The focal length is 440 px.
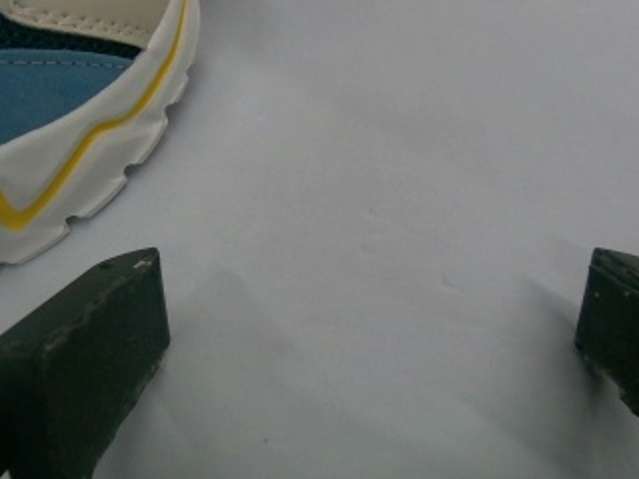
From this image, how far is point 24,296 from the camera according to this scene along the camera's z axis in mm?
102

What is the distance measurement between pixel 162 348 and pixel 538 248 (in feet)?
0.295

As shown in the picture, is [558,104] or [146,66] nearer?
[146,66]

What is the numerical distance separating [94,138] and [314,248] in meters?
0.056

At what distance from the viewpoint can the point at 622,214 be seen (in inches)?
4.34

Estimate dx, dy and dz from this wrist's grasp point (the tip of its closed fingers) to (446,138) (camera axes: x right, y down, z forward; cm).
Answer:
(2.4, -3.5, 1.1)

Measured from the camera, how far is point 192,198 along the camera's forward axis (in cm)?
11.5

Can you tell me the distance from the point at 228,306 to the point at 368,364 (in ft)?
0.112

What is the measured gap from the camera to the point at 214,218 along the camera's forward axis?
112 millimetres

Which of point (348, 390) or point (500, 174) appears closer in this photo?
point (348, 390)

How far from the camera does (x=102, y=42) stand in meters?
0.098

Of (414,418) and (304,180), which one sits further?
(304,180)

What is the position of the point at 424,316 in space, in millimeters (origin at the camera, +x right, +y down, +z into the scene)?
(24, 18, 98)

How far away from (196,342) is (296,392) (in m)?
0.025

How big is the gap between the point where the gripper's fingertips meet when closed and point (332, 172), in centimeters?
2.7

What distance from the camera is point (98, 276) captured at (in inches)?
2.80

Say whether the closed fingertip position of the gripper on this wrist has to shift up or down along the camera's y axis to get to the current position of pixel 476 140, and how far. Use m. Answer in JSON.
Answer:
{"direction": "up", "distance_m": 0.035}

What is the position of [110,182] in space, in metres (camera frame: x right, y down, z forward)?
(-0.052, -0.014, 0.110)

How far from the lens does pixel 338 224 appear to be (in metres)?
0.110

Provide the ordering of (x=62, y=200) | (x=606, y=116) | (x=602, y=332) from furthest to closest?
1. (x=606, y=116)
2. (x=62, y=200)
3. (x=602, y=332)

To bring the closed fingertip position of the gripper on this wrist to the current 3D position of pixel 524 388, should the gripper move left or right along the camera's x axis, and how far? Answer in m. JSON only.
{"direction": "right", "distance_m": 0.031}

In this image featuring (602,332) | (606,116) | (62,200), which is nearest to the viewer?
(602,332)

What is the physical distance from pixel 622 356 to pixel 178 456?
0.084 metres

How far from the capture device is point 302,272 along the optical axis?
4.10 inches

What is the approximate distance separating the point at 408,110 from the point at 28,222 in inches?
4.03

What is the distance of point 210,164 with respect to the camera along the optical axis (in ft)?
0.393

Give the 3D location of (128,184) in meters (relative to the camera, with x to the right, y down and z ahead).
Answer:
(-0.051, -0.015, 0.117)
